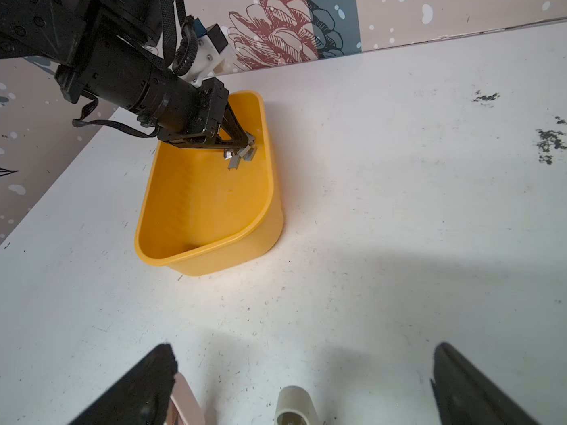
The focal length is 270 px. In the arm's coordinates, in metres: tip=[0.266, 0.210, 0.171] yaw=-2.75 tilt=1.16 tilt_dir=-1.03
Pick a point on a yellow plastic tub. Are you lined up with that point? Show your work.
Yellow plastic tub: at (211, 212)
Where the gripper would land if it went straight down: (364, 397)
Offset right in the image: about -0.177 m
Offset up in the image: about 0.203 m
Image right, in the arm's axes = (cos(yaw), sin(yaw)) = (cos(-2.75), sin(-2.75)) = (-0.924, -0.382)
Image up, in the arm's axes = (-sin(yaw), cos(yaw)) = (0.382, -0.924)
Move = offset right * image right + offset up * image up = -0.177 * (-0.924, -0.382) + 0.203 * (0.382, -0.924) = (0.241, -0.120) m
New position = tip + move = (0.266, 0.210) + (0.241, -0.120) = (0.507, 0.090) m
Length of the move = sqrt(0.241^2 + (-0.120)^2) = 0.269 m
Lined up (within 0.02 m)? 0.269 >= 0.02, so no
